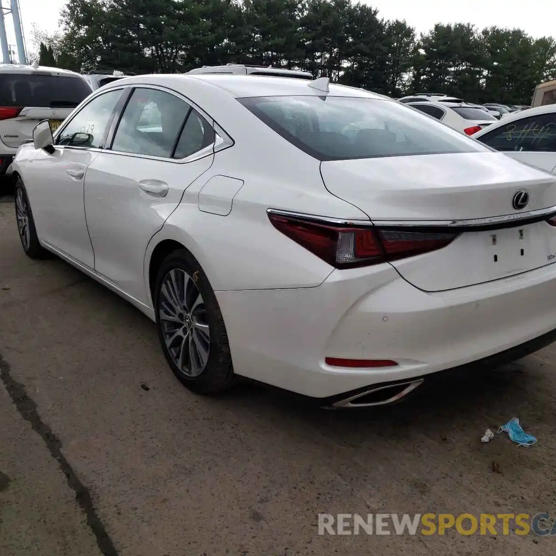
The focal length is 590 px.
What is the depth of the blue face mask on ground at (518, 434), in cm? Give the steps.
Edge pixels: (506, 422), (528, 446)
Real span ≈ 15.0 cm
Span in pixels = √((528 − 506)² + (446 − 422)²) = 33 px
Distance from the camera = focal length × real span / span in pixels = 590 × 15.0 / 33 = 268.2 cm
